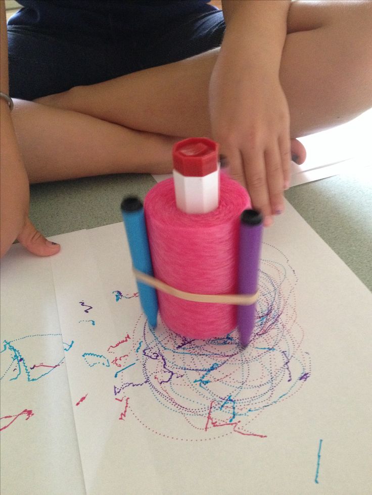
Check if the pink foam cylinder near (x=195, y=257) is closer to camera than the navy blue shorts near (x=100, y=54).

yes

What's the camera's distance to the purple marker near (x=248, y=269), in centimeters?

35.6 centimeters or so.

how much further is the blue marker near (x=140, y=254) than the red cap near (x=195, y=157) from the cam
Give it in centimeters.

The blue marker near (x=140, y=254) is farther by 5.0 centimeters.

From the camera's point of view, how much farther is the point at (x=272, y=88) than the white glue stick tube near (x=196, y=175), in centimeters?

10.1 centimeters behind.

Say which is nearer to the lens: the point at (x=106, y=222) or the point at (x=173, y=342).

Looks like the point at (x=173, y=342).

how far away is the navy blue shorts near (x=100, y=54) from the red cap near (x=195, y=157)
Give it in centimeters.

That's roughly 35.8 centimeters.

